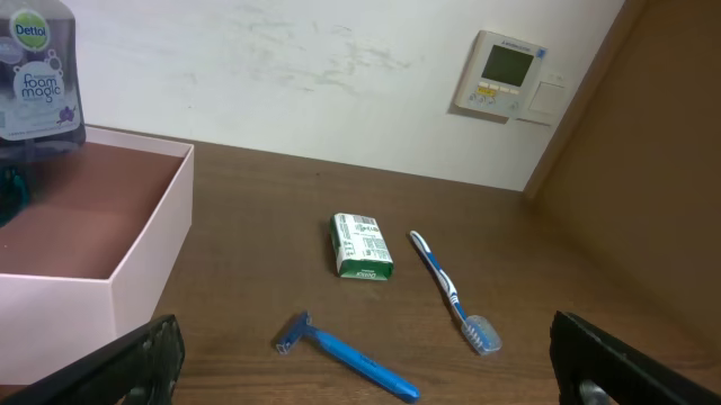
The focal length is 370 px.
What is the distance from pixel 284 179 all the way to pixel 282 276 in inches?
8.35

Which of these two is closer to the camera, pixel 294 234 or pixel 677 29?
pixel 294 234

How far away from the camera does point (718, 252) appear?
0.462m

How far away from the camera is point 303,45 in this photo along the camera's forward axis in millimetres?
542

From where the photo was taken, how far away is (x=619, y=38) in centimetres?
62.4

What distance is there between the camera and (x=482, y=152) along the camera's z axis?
706 millimetres

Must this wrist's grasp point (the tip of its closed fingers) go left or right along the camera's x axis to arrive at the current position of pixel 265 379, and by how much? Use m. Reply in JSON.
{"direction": "left", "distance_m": 0.067}

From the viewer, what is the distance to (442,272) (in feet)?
1.375

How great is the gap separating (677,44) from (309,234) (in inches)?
24.07

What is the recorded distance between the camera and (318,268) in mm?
388

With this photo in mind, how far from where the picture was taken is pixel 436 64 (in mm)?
598

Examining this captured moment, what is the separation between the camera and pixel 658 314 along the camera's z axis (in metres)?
0.487

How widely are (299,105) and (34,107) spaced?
36.5 centimetres

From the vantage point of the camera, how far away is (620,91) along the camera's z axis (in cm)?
61.7

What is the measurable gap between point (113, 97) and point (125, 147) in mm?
252

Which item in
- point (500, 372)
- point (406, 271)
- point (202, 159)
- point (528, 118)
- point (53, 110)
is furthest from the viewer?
point (528, 118)

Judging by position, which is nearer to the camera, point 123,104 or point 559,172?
point 123,104

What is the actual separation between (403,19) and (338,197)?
0.288 m

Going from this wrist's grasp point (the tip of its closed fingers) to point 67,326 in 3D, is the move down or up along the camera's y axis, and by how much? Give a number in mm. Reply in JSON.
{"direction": "down", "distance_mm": 34}

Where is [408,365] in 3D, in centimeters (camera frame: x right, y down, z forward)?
(4.3, 13.9, 30.9)

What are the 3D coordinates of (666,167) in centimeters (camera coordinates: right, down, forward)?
(45.6, -5.0, 53.4)

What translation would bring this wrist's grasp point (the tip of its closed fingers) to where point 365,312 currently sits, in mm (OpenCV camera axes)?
(8, 72, 256)

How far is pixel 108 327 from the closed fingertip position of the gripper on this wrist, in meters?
0.182

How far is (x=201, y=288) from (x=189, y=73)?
35.3 centimetres

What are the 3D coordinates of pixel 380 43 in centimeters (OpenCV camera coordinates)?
(3.6, -24.4, 56.3)

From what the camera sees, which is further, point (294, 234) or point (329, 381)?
point (294, 234)

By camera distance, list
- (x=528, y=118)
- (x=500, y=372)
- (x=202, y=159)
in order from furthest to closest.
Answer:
(x=528, y=118) → (x=202, y=159) → (x=500, y=372)
